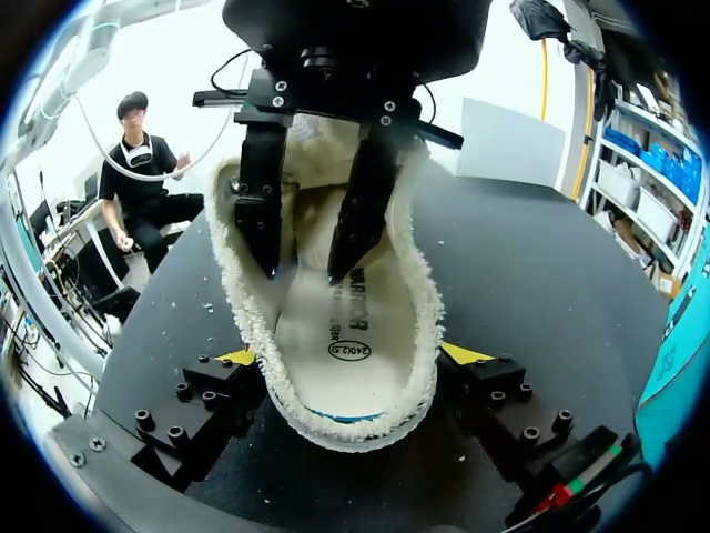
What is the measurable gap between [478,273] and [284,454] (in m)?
0.178

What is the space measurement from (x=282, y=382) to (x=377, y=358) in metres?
0.038

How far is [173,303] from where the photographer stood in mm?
148

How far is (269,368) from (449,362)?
0.069 metres

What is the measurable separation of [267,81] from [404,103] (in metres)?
0.060

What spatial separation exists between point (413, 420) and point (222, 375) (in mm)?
68

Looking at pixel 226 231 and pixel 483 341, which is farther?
pixel 483 341

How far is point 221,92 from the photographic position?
7.3cm

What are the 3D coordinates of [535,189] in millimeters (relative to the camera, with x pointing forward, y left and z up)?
(343, -349, 146)

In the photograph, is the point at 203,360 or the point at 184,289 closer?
the point at 203,360

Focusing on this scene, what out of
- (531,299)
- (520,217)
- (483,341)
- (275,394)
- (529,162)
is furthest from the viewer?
(529,162)

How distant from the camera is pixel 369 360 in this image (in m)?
0.087

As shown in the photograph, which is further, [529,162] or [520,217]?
[529,162]

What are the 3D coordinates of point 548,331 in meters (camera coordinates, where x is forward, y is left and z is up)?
(0.119, -0.135, -0.047)

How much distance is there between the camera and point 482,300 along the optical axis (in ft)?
0.485

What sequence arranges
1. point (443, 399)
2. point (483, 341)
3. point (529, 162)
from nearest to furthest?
point (443, 399), point (483, 341), point (529, 162)

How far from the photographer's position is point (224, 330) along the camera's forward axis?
132 millimetres

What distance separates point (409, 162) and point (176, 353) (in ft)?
0.592

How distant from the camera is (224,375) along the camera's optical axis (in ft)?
0.216

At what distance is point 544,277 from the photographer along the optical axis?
161mm

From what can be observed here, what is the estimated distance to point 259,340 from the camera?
8.0cm

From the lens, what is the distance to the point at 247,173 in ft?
0.329

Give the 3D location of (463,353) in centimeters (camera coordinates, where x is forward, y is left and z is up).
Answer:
(8.6, -4.4, -3.7)
